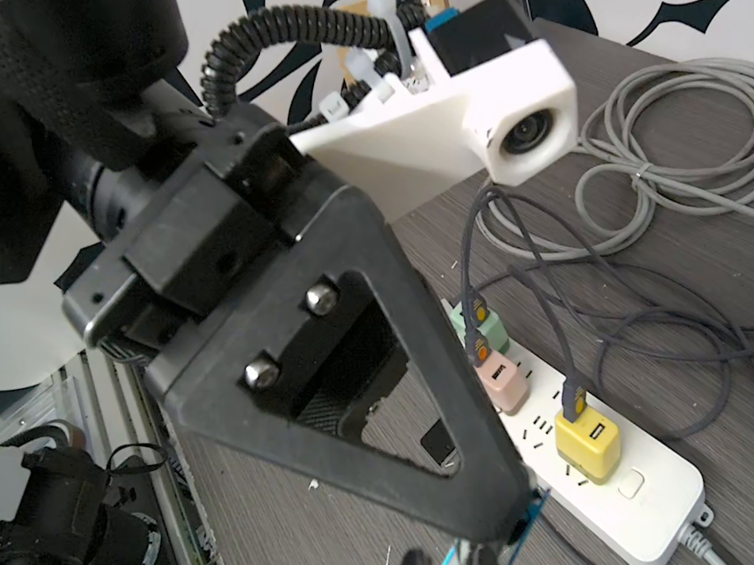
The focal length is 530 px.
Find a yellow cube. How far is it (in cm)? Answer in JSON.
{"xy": [590, 436], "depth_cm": 35.2}
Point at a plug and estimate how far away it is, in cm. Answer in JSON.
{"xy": [506, 383], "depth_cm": 40.1}
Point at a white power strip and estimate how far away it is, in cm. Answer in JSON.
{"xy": [643, 505], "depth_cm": 35.9}
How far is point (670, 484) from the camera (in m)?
0.361
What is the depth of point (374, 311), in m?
0.142
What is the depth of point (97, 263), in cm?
12.5
